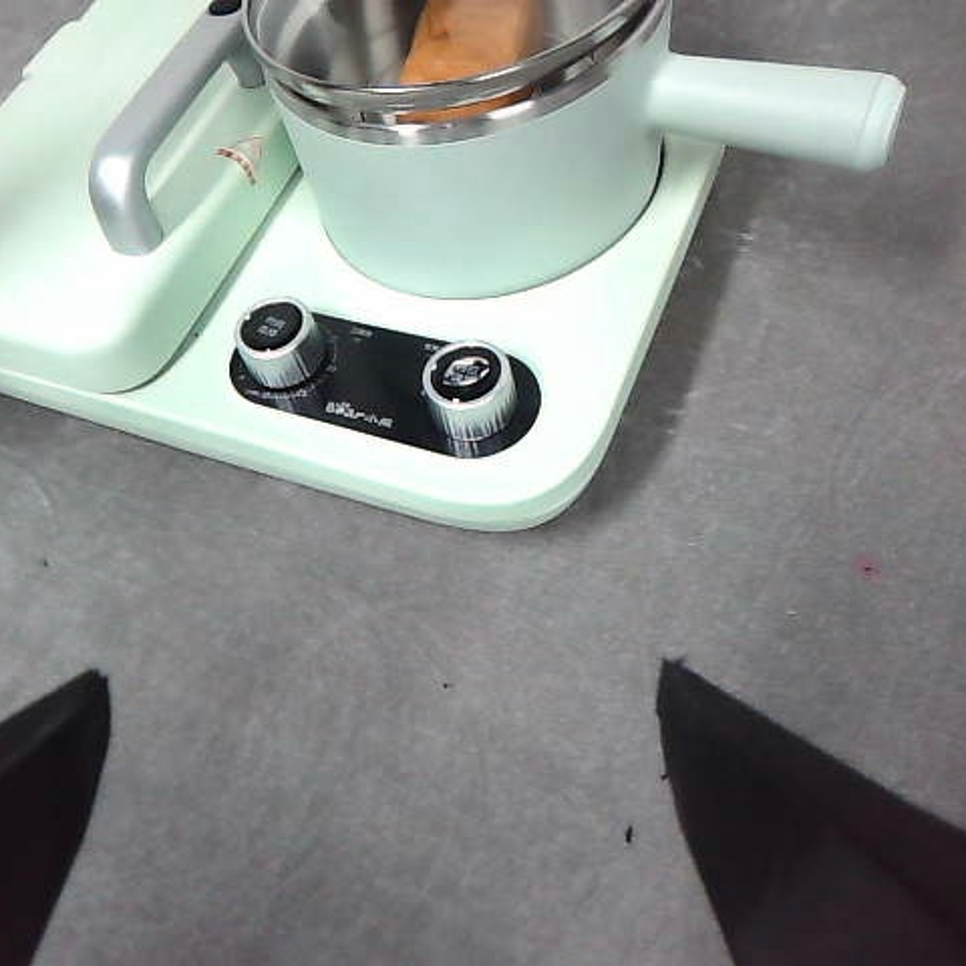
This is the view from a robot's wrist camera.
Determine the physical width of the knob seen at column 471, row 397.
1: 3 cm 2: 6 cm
1
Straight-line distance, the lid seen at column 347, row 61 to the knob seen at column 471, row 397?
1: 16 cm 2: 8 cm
1
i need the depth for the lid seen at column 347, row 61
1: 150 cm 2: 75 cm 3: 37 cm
3
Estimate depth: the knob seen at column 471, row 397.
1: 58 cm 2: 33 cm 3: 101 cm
2
